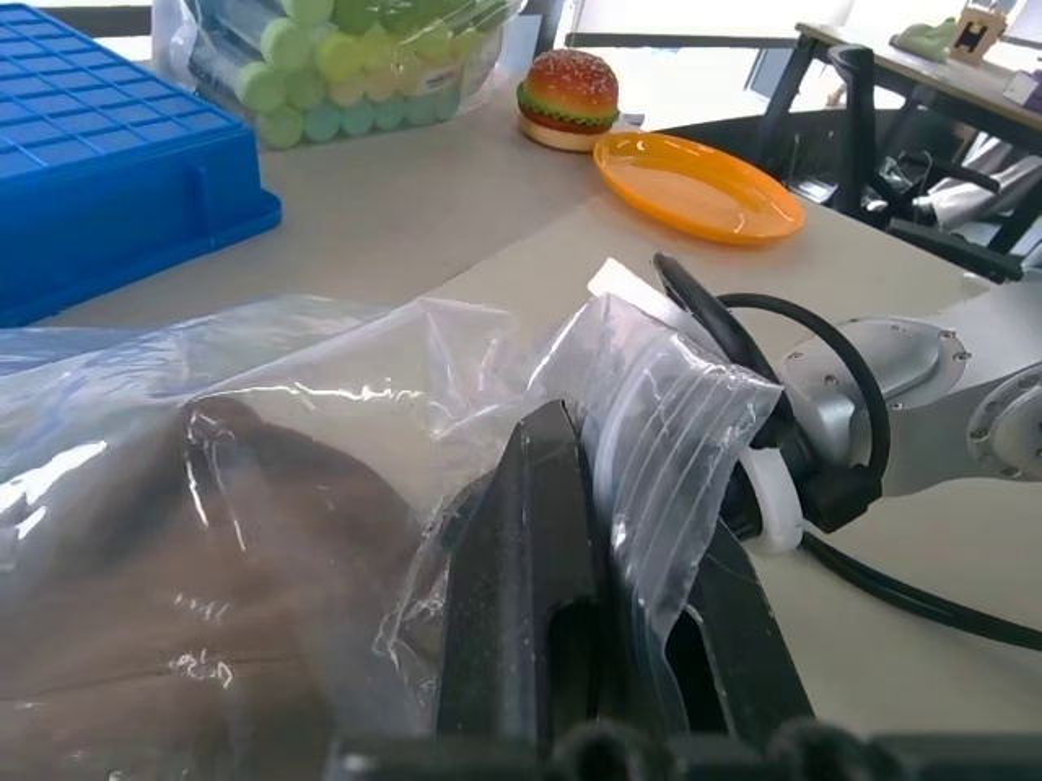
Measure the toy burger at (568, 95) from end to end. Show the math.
Physical size ≈ 8.5 cm
Edge pixels: (568, 51), (568, 150)
Size in the image = 150 − 51 = 99 px
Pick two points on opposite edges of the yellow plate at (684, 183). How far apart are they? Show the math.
Physical size ≈ 18.4 cm
Edge pixels: (598, 145), (794, 232)
Size in the image = √((794 − 598)² + (232 − 145)²) = 214 px
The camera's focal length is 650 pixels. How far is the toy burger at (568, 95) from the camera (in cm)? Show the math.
Depth = focal length × physical size ÷ size in the image = 650 × 8.5 ÷ 99 = 55.8 cm
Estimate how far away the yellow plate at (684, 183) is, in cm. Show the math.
Depth = focal length × physical size ÷ size in the image = 650 × 18.4 ÷ 214 = 55.9 cm
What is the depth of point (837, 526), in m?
0.206
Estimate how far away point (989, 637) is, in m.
0.257
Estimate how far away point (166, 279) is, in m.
0.340
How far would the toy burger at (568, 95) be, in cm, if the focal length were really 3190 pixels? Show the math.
Depth = focal length × physical size ÷ size in the image = 3190 × 8.5 ÷ 99 = 273.9 cm
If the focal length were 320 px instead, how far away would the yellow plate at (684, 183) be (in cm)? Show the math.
Depth = focal length × physical size ÷ size in the image = 320 × 18.4 ÷ 214 = 27.5 cm
